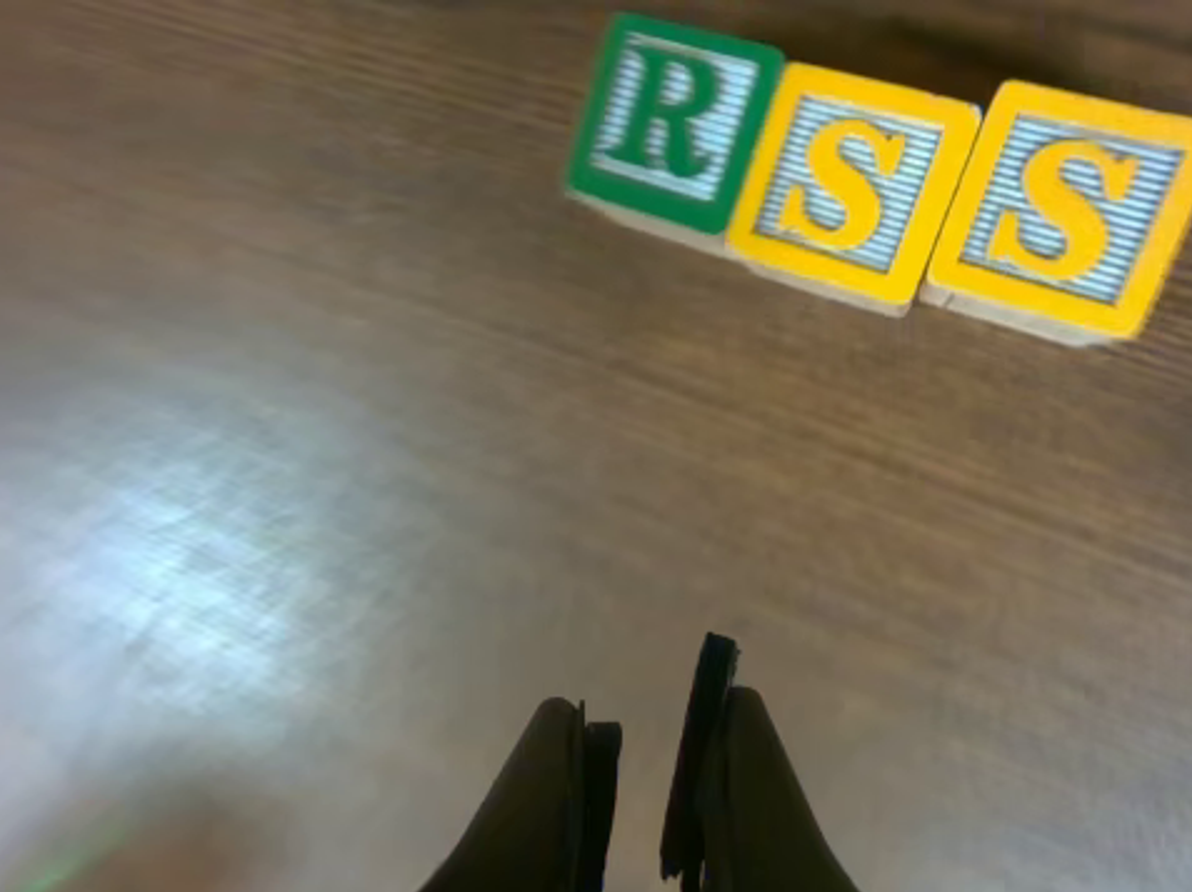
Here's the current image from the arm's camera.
The physical width of the yellow-faced cube at pixel <858, 166> comes out to 30 mm.
